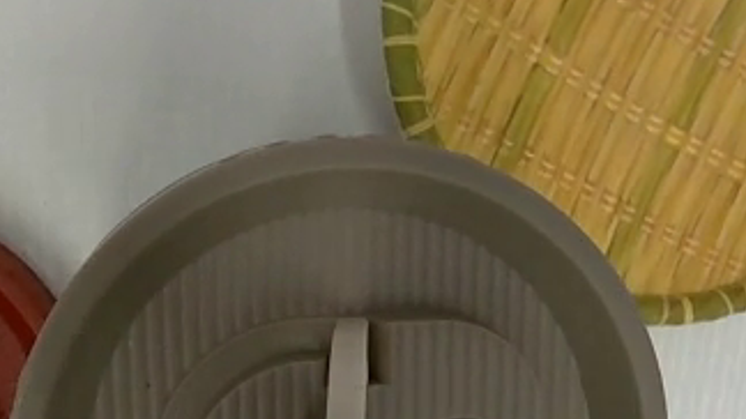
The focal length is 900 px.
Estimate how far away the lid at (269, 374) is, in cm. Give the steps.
Actual size ≈ 10.5 cm
Edges: (31, 361), (661, 396)
Size in the image = sqrt((661 - 31)^2 + (396 - 361)^2) = 631 px
Distance = focal length * actual size / size in the image = 900 * 10.5 / 631 = 15.0 cm
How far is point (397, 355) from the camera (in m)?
0.148
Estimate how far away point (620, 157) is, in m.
0.267
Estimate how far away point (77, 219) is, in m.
0.254
